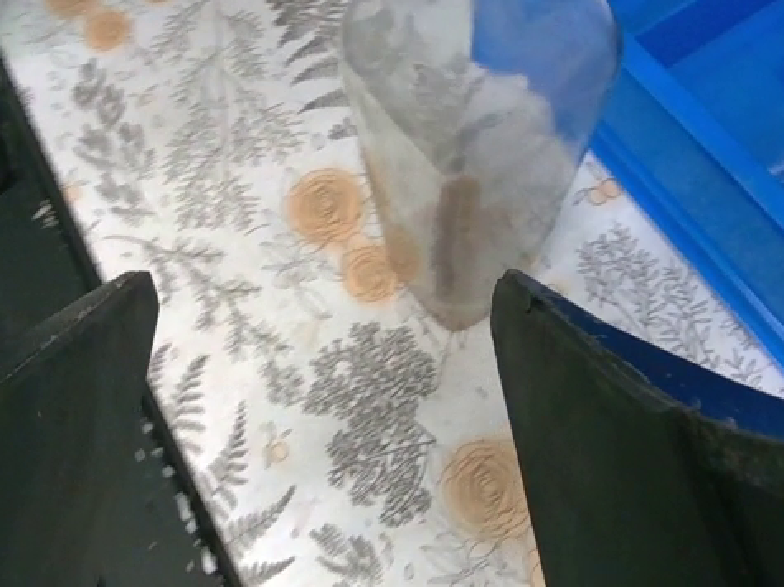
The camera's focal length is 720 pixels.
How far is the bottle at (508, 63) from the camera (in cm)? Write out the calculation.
Real size ~ 6.2 cm
Endpoints: (342, 63), (618, 63)
Size in pixels = 618 - 342 = 276 px
Distance = focal length * real size / size in pixels = 720 * 6.2 / 276 = 16.2 cm
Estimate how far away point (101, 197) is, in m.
0.374
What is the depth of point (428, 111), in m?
0.152
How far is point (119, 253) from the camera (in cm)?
36.1
